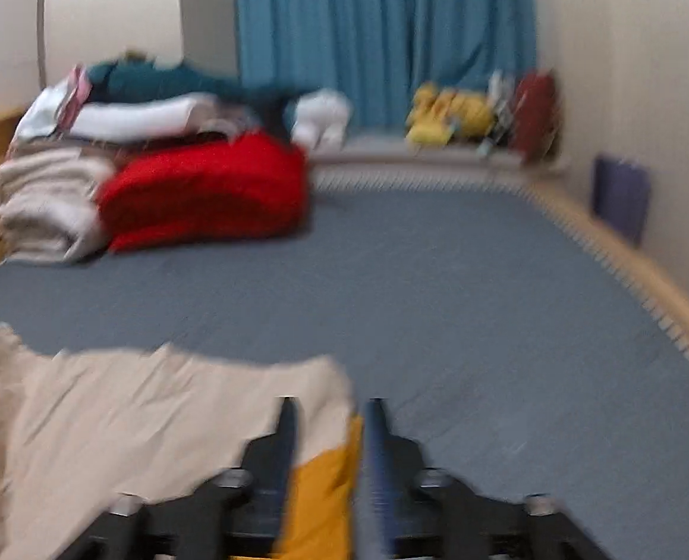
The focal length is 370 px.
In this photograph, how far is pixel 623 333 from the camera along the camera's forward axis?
531mm

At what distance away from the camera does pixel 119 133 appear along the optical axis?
852mm

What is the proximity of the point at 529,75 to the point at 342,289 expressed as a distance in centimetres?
117.1

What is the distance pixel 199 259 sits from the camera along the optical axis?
2.773ft

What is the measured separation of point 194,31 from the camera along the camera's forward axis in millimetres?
1186

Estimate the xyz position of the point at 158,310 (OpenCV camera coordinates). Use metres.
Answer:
(-0.362, 0.054, 0.650)

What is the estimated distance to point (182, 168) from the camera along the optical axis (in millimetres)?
796

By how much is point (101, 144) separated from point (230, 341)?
79.4cm

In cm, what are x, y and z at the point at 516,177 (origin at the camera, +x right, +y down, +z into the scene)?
(67.0, -40.8, 128.8)

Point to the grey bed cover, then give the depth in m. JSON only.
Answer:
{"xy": [446, 294], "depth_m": 0.666}

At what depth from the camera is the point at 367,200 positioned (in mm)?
1165

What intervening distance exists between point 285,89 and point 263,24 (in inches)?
45.82

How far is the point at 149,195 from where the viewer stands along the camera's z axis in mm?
816

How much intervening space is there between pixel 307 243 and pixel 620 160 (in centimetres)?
108.4

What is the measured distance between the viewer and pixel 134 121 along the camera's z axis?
84.1 centimetres

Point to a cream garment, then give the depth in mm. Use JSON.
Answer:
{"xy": [101, 431], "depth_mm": 351}

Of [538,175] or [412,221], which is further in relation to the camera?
[538,175]

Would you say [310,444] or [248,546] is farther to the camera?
[310,444]

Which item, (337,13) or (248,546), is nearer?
(248,546)

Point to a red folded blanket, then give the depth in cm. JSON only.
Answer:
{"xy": [208, 193], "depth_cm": 82.4}
